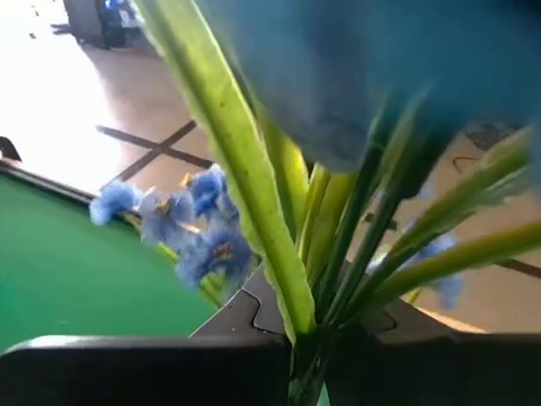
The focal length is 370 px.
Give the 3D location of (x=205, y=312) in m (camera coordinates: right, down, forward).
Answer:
(-0.083, 0.141, 0.470)

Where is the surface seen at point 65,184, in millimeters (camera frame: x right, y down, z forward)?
(-340, -31, 606)

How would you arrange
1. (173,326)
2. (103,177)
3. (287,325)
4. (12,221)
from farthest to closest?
(103,177) → (12,221) → (173,326) → (287,325)

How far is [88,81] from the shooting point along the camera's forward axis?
274.2cm

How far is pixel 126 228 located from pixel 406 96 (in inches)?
22.24

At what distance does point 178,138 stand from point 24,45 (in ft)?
6.84

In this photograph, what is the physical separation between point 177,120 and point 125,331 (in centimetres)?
212.6

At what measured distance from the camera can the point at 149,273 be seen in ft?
1.68

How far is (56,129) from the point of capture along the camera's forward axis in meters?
2.28

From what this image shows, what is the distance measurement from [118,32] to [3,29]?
1.16m

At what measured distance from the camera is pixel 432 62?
0.07 meters

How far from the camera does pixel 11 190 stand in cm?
60.6

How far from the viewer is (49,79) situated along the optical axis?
2.74m

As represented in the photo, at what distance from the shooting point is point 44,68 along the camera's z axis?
2.88 m

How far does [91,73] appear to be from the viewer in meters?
2.84

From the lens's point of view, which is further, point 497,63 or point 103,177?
point 103,177

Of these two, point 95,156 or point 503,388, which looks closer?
point 503,388
